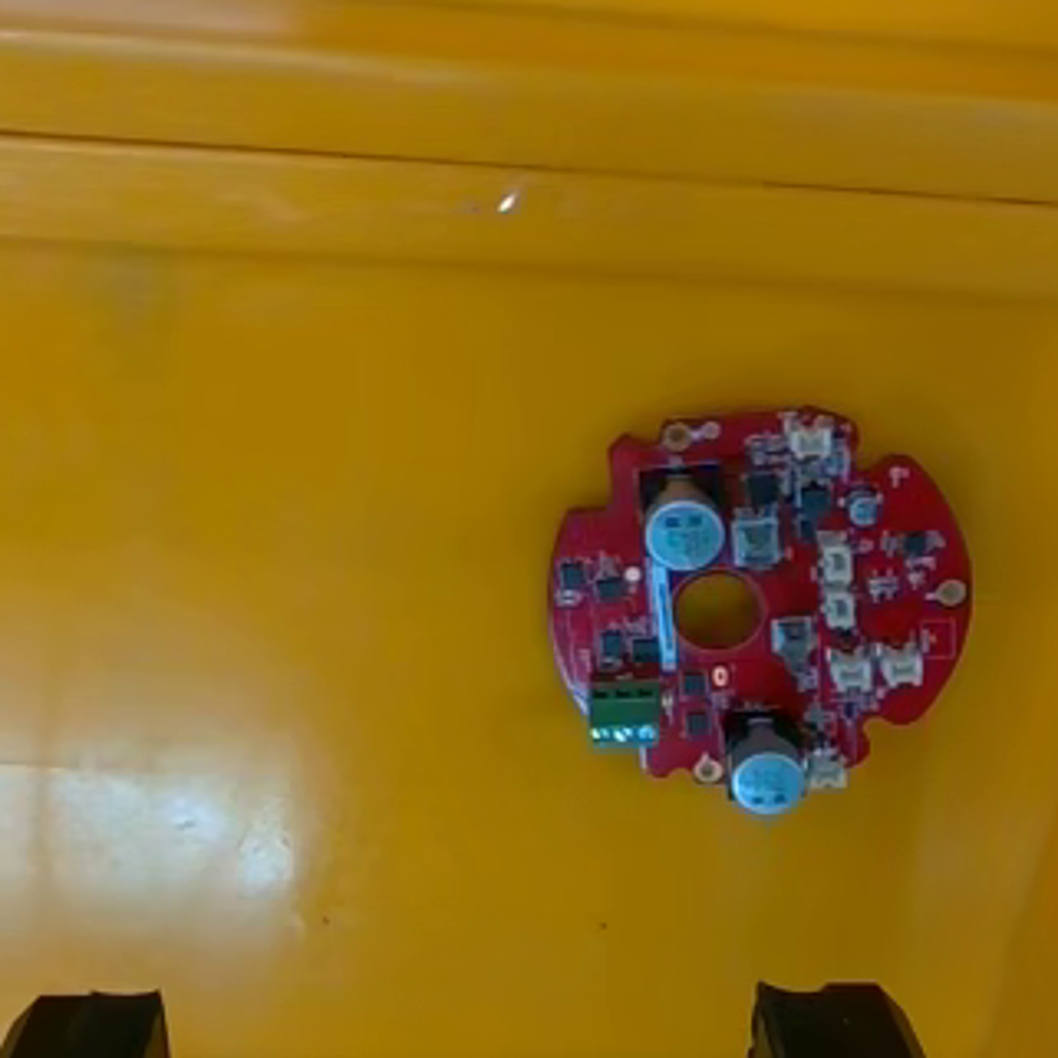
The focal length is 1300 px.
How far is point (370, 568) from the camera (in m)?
0.284
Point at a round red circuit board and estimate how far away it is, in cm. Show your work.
Pixel: (838, 594)
Edges: (585, 508), (937, 696)
Size in pixels = √((937 - 585)² + (696 - 508)²) = 399 px
Real size ≈ 8.9 cm
Distance from the camera = focal length · real size / size in pixels = 1300 · 8.9 / 399 = 29.0 cm
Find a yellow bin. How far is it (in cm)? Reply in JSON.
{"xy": [205, 60], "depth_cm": 18.5}
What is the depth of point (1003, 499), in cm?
28.6
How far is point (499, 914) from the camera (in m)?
0.319
